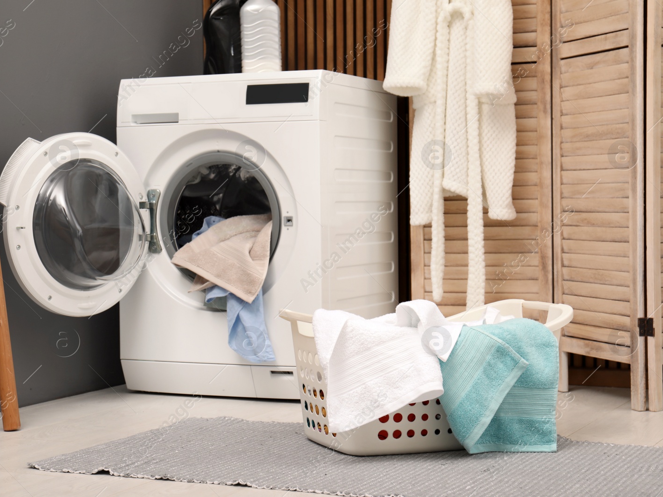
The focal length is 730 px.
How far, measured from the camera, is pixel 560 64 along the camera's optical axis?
2419 mm

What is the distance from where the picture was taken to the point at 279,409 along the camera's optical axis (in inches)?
89.6

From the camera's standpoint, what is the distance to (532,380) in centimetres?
168

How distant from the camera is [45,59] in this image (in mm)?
2456

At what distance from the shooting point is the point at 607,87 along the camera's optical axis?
2.28 metres

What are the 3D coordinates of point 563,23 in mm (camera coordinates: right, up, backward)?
(776, 754, -2415)

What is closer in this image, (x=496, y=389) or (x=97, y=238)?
(x=496, y=389)

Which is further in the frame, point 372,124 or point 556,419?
point 372,124

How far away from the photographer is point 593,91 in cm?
232

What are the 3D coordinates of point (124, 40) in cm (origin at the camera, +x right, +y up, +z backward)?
(-78, 79, -276)

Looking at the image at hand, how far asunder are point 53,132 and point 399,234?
137cm

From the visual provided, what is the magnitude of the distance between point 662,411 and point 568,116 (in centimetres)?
98

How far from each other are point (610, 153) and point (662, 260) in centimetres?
37

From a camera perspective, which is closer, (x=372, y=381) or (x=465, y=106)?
(x=372, y=381)

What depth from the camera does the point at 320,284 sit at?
7.62 ft

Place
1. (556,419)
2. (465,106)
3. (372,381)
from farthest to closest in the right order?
(465,106) > (556,419) > (372,381)

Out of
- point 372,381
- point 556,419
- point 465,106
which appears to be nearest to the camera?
point 372,381

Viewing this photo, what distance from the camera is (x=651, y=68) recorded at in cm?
218

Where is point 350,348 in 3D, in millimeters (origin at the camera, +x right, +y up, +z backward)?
(43, -227, -1645)

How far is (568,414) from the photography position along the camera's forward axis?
2.16 metres

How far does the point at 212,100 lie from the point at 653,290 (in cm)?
153

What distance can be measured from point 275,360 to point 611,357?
107 centimetres

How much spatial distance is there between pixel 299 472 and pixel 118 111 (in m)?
1.51
